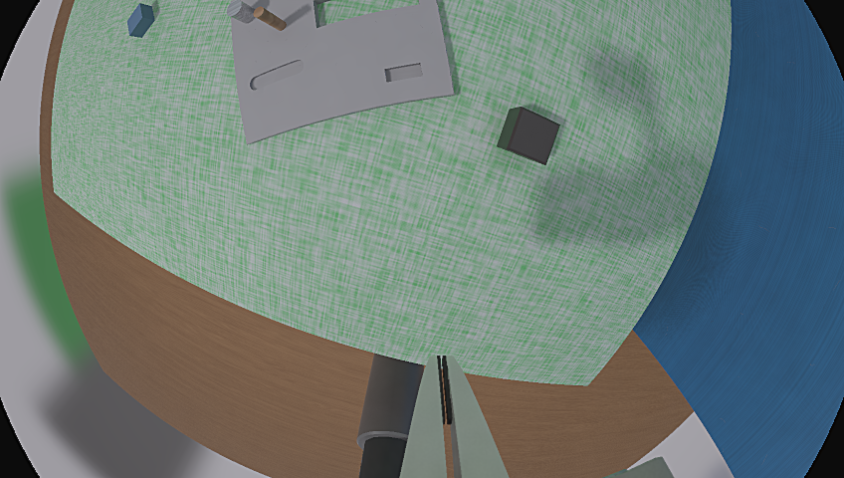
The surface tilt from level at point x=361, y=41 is 0°.
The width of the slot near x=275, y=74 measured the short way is 1.1cm.
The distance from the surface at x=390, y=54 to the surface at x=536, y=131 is 10.6cm.
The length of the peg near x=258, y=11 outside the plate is 3.3cm.
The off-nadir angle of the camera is 22°.
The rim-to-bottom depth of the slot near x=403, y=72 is 0.5cm.
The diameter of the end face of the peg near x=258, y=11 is 0.8cm.
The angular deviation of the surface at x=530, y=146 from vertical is 90°.
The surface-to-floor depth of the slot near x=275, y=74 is 0.3cm.
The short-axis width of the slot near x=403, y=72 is 1.0cm.
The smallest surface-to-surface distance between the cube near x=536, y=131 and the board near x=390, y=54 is 3.9cm.
